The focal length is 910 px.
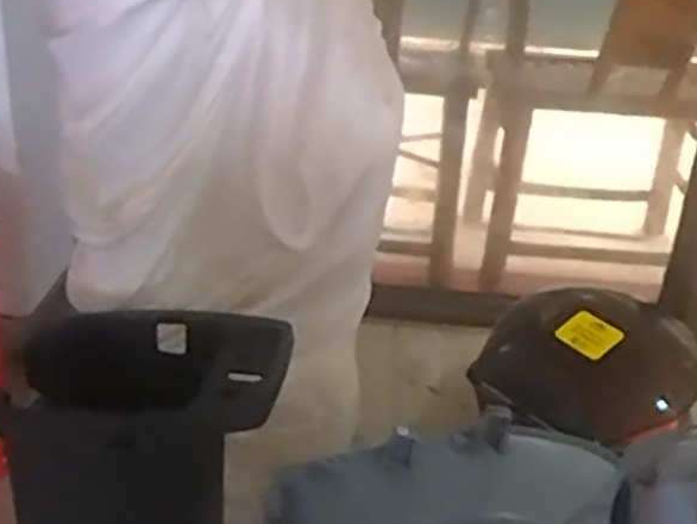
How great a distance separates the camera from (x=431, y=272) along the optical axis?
183.2cm

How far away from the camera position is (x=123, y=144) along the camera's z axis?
40.13 inches

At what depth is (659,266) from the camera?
70.88 inches

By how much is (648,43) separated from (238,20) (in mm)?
1033

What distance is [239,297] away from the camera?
4.082 ft

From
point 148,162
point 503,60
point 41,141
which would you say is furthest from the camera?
point 503,60

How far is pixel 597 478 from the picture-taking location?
1.130 meters

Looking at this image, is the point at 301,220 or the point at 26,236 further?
the point at 26,236

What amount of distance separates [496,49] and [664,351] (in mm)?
835

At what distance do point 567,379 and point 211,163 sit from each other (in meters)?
0.627

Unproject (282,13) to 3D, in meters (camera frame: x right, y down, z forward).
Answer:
(-0.080, -0.298, 1.082)

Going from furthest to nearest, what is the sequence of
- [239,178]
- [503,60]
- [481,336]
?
[503,60] → [481,336] → [239,178]

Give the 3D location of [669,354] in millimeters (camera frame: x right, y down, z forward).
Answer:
(488, 140, 1390)

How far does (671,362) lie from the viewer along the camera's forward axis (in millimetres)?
1381

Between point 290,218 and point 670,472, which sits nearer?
point 670,472

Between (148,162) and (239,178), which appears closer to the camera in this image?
(148,162)

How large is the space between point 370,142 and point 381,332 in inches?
24.77

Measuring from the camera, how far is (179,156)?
107.3 centimetres

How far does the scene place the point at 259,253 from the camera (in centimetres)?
121.7

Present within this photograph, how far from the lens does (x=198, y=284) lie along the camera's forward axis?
3.959 ft

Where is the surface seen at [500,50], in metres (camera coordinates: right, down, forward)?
(0.329, -0.458, 1.954)

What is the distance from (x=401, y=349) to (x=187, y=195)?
653 millimetres

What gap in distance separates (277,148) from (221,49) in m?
0.141
